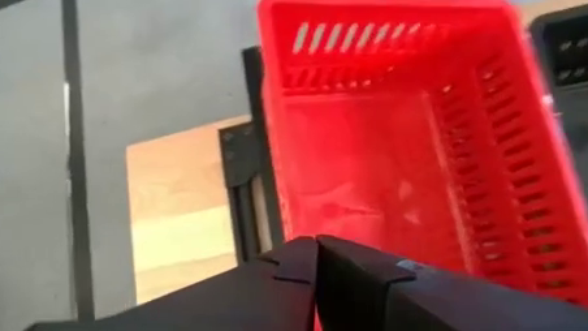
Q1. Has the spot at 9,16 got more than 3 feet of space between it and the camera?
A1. yes

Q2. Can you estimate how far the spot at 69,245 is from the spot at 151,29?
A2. approx. 2.6 feet

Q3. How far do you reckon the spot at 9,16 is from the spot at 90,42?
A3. approx. 1.4 feet

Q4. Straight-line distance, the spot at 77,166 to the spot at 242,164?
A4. approx. 3.9 feet

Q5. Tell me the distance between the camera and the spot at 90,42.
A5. approx. 5.0 feet

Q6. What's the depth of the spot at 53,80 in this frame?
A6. approx. 4.9 feet

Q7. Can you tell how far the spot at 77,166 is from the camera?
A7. approx. 4.5 feet

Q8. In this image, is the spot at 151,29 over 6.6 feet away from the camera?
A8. no

